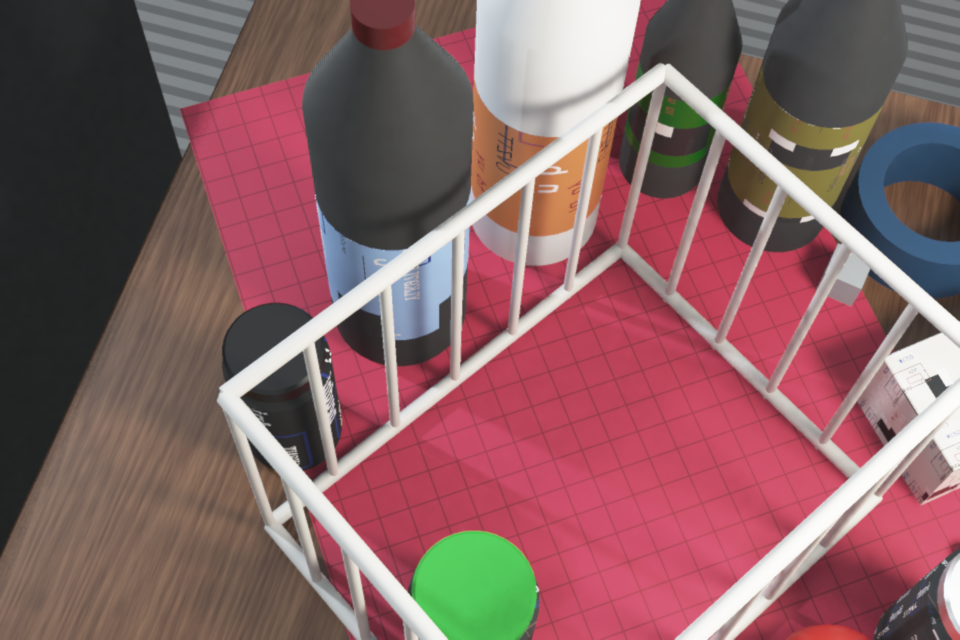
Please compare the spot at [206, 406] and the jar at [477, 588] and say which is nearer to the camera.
The jar at [477, 588].
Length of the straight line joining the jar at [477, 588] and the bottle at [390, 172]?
~22.1 centimeters.
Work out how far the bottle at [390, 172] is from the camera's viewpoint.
~69.0 centimeters.
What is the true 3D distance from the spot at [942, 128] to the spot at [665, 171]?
~19.0 centimeters.
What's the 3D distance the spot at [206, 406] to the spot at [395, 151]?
~27.8 centimeters.
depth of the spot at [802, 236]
~92.9 centimeters.
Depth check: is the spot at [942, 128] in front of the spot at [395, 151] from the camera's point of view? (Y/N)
N.
